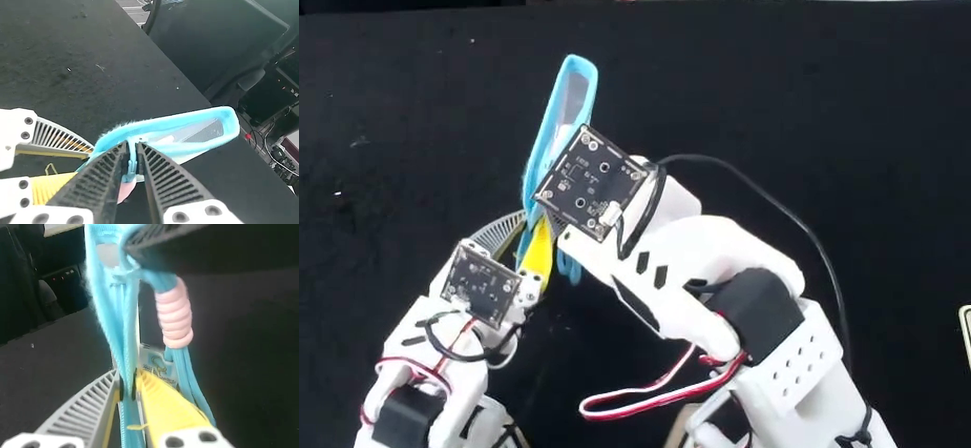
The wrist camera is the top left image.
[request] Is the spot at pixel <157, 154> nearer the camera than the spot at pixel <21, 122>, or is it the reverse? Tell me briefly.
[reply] The spot at pixel <157, 154> is closest.
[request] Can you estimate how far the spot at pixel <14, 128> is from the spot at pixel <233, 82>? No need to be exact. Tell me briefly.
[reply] About 67 centimetres, straight-line.
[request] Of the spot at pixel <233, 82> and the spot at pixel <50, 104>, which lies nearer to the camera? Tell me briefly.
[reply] the spot at pixel <50, 104>
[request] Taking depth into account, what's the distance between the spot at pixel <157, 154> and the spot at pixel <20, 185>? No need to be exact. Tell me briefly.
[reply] Estimated: 9 centimetres.
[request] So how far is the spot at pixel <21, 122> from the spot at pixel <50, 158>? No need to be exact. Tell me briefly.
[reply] About 17 centimetres, straight-line.
